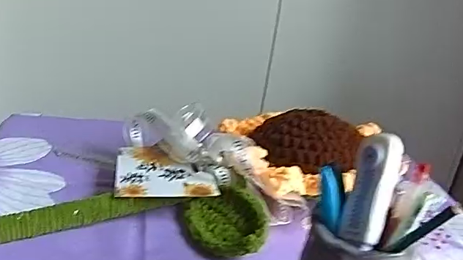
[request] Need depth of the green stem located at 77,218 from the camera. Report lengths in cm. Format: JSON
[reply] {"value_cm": 37.1}
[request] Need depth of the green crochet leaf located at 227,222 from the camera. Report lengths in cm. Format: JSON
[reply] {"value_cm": 38.5}
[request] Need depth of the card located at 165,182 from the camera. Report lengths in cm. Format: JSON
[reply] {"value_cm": 40.6}
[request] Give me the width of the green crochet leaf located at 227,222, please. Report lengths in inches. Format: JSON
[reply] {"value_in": 2.8}
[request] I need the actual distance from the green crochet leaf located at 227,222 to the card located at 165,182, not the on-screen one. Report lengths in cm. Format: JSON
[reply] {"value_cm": 6.7}
